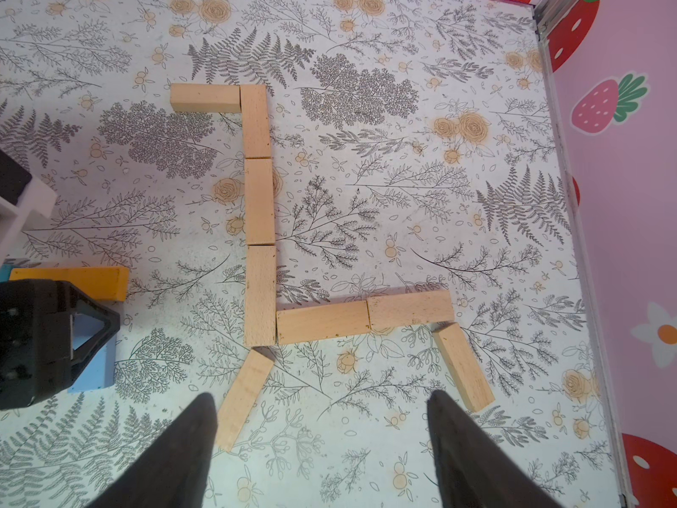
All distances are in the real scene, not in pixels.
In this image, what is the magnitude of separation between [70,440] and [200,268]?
6.57 inches

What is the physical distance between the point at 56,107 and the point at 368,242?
0.368 metres

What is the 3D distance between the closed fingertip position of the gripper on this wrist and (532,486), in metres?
0.057

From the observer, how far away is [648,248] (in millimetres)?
349

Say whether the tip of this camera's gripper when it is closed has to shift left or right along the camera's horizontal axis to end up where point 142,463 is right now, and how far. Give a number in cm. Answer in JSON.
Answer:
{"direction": "left", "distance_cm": 4.0}

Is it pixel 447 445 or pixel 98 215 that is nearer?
pixel 447 445

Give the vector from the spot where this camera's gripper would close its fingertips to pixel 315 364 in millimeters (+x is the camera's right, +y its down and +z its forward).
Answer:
(-18, 52, 184)

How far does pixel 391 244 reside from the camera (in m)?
0.325

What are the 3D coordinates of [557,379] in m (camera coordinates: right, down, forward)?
(0.235, 0.126, 0.326)

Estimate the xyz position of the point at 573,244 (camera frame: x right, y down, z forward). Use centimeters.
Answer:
(29.2, -1.1, 37.5)

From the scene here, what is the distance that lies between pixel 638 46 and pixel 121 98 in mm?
633

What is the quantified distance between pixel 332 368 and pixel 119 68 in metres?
0.396

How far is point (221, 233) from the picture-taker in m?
0.292

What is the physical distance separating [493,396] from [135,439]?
1.091ft

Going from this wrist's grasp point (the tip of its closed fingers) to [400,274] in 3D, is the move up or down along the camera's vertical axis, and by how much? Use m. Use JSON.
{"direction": "up", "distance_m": 0.028}

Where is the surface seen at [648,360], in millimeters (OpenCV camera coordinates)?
(340, 110, 340)

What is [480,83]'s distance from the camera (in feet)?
1.346

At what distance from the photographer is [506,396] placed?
310 mm

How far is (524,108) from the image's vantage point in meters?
0.414

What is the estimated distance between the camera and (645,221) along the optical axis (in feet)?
1.164

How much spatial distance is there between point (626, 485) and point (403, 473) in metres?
0.246

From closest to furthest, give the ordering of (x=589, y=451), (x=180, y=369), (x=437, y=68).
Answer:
(x=180, y=369) < (x=589, y=451) < (x=437, y=68)

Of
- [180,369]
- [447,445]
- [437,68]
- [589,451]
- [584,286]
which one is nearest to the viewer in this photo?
[447,445]

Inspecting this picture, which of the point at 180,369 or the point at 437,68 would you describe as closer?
the point at 180,369

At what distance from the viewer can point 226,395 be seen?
0.258m

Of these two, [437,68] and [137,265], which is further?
[437,68]

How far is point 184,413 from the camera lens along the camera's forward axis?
0.081 m
